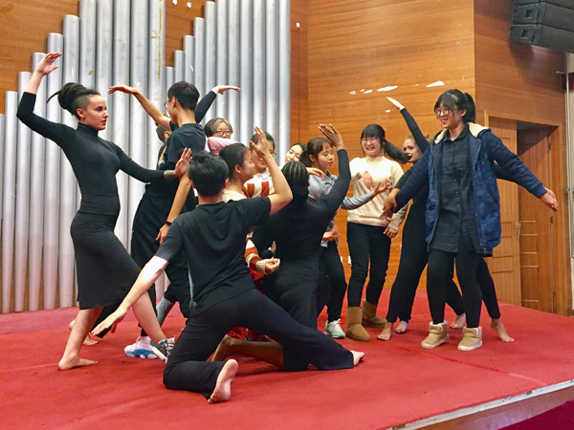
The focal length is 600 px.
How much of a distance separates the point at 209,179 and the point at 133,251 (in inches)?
40.6

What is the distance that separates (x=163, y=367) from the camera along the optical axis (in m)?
2.80

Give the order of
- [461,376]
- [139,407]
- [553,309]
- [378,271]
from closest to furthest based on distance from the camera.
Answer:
[139,407]
[461,376]
[378,271]
[553,309]

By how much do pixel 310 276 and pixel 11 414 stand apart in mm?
1342

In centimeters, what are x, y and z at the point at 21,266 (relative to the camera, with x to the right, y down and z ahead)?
(-200, 39, 455)

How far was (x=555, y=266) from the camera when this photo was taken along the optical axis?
626 centimetres

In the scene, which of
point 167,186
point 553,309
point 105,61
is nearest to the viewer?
point 167,186

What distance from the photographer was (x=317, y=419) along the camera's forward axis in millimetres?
1992

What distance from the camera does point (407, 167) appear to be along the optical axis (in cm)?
571

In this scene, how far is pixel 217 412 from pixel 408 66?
4483mm

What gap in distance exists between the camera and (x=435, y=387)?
242 cm

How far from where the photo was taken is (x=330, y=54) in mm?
6305

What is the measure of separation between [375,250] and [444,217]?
0.59 meters

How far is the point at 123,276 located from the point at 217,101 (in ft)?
10.6

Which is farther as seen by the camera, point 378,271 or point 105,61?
point 105,61

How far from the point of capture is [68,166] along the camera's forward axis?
189 inches

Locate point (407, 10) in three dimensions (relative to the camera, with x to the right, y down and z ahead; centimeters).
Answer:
(115, -197, 580)

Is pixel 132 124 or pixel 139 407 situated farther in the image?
pixel 132 124

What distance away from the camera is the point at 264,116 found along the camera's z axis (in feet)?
19.5

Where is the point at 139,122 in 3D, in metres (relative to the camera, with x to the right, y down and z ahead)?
(-1.25, -0.78, 5.12)

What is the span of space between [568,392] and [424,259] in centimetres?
113

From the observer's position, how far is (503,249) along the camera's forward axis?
600 centimetres

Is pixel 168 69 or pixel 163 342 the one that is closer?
pixel 163 342
